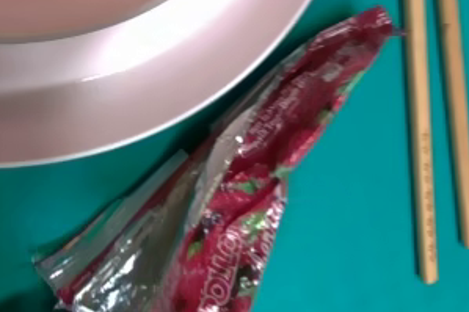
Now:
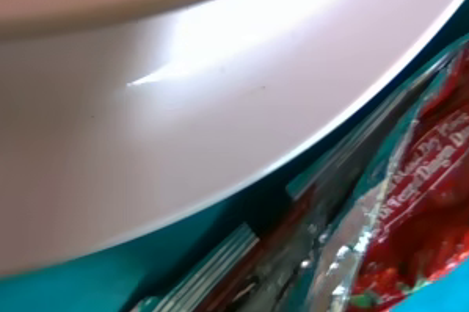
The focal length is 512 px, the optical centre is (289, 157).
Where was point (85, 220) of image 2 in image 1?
[85, 137]
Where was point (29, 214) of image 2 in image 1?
[54, 134]
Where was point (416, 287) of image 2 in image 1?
[277, 172]
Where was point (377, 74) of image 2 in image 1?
[250, 55]
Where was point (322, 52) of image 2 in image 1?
[219, 45]
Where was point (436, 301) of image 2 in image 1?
[345, 246]
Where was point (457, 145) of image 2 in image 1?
[295, 89]
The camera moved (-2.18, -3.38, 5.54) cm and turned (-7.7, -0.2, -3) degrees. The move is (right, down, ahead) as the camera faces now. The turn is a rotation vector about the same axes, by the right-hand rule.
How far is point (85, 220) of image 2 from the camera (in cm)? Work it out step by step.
In image 1: (85, 137)
Lens distortion: small
With the camera's turn undone = (85, 137) rotated by (7.7, 0.2, 3) degrees = (87, 57)
Disparity in y = 57 − 220 = -163 px
Pixels from centre = 57 − 157 = -100 px
Depth = (focal length × move down − pixels from centre × move ahead) ÷ disparity = (512 × (-3.38) − (-100) × 5.54) ÷ (-163) = (-1730.56 − (-554)) ÷ (-163) = -1176.56 ÷ (-163) = 7.2 cm
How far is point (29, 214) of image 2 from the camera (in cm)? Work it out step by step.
In image 1: (54, 134)
Lens distortion: small
With the camera's turn undone = (54, 134) rotated by (7.7, 0.2, 3) degrees = (56, 52)
Disparity in y = 52 − 214 = -162 px
Pixels from centre = 52 − 157 = -105 px
Depth = (focal length × move down − pixels from centre × move ahead) ÷ disparity = (512 × (-3.38) − (-105) × 5.54) ÷ (-162) = (-1730.56 − (-581.7)) ÷ (-162) = -1148.86 ÷ (-162) = 7.1 cm
